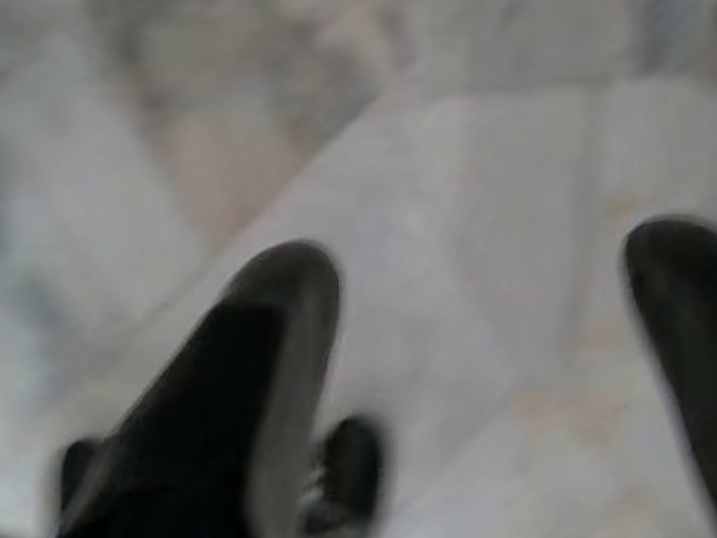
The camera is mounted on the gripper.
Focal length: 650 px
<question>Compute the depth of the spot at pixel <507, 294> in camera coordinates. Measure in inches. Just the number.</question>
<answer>25.1</answer>
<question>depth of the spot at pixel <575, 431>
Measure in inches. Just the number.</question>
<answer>24.6</answer>
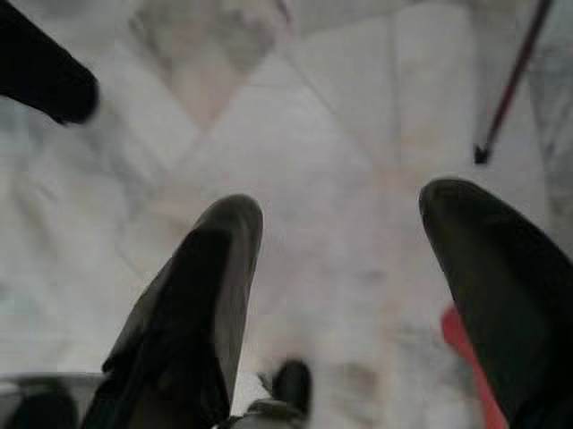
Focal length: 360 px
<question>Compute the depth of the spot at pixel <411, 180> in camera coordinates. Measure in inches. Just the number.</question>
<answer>25.9</answer>
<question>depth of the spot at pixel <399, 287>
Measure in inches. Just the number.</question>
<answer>25.1</answer>
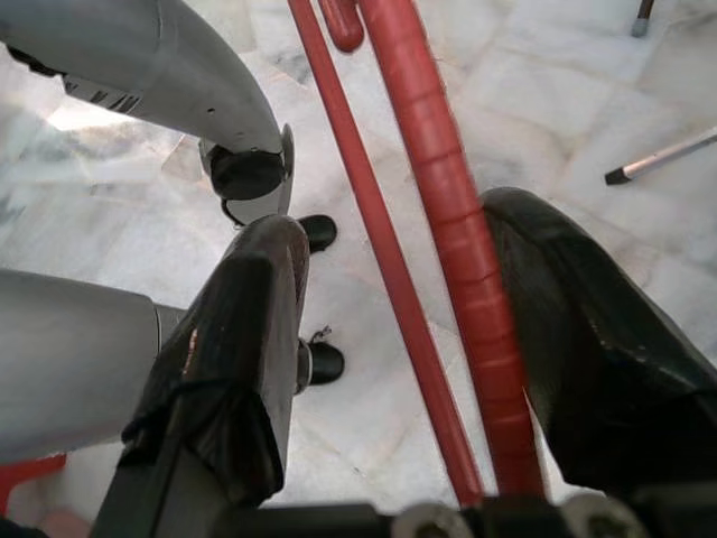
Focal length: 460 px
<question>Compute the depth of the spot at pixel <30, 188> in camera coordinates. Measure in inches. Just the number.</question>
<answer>36.9</answer>
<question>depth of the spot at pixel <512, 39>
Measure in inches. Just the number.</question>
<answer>34.8</answer>
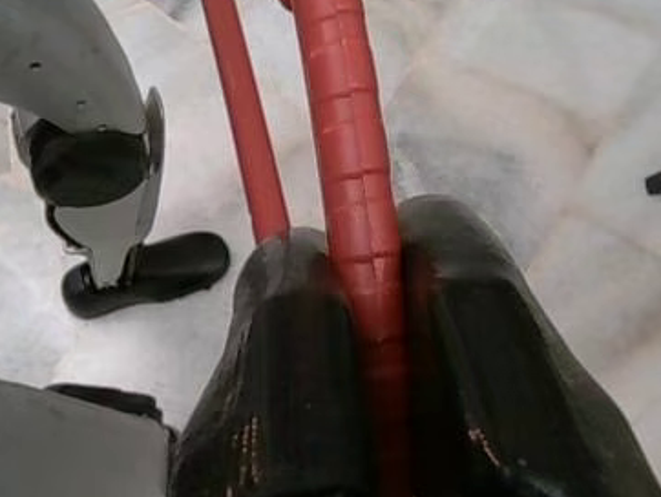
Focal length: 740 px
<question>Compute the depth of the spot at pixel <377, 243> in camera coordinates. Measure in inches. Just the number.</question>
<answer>3.1</answer>
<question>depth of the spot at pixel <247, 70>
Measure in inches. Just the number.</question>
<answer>5.0</answer>
